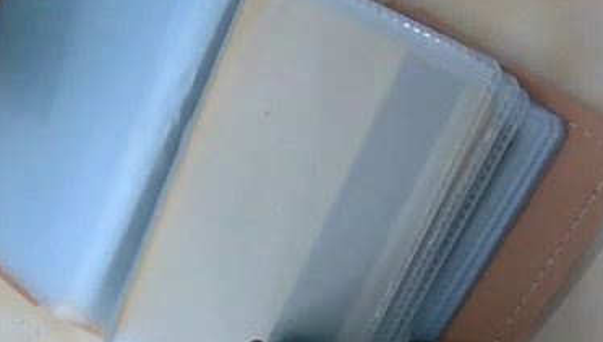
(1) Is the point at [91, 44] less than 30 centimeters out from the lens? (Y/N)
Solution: Y
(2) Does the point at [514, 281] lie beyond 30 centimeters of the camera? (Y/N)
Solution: N
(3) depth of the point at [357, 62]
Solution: Somewhere near 14 centimeters.
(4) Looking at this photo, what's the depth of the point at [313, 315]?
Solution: It's about 15 centimeters away.
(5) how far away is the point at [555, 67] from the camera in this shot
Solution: 14 centimeters.
